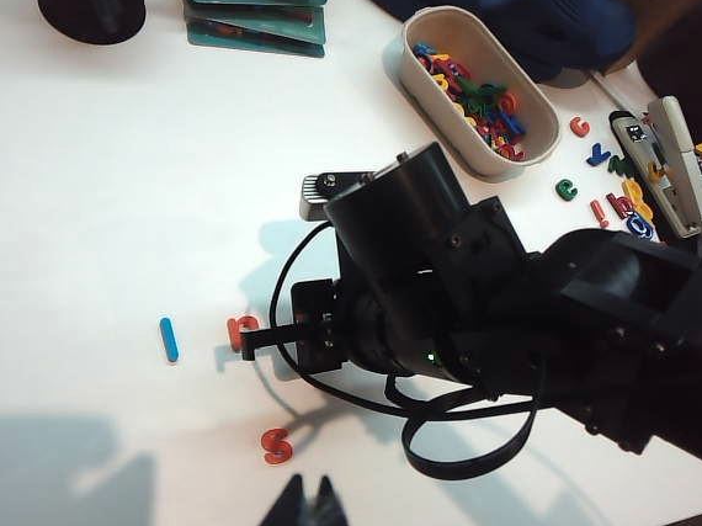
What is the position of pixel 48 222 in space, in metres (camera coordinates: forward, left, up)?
(0.409, 0.217, 0.029)

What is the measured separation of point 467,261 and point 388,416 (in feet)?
0.777

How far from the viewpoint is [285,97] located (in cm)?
52.6

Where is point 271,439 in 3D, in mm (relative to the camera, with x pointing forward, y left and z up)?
(394, 56, -124)

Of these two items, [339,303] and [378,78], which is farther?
[378,78]

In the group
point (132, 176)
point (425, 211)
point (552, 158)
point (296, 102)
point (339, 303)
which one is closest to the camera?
point (425, 211)

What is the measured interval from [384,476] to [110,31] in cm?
42.6

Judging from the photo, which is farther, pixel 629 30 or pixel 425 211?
pixel 629 30

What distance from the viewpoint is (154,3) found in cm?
51.9

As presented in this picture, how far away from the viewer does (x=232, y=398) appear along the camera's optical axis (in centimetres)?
40.0

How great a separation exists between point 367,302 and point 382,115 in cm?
29.7

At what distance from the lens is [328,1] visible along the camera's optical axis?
1.959 feet

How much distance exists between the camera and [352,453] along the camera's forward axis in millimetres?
412

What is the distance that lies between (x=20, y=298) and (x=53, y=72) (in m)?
0.193

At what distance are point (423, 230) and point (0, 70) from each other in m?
0.392

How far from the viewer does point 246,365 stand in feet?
1.355

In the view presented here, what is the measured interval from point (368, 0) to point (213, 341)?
420mm

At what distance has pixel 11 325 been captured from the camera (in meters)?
0.374

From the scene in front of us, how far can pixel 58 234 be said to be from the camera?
408 mm

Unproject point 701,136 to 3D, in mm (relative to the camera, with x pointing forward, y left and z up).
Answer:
(726, -457, 166)

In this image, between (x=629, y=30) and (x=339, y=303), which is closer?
(x=339, y=303)

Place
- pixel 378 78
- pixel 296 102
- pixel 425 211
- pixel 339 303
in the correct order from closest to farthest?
pixel 425 211, pixel 339 303, pixel 296 102, pixel 378 78

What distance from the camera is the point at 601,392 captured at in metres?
0.188
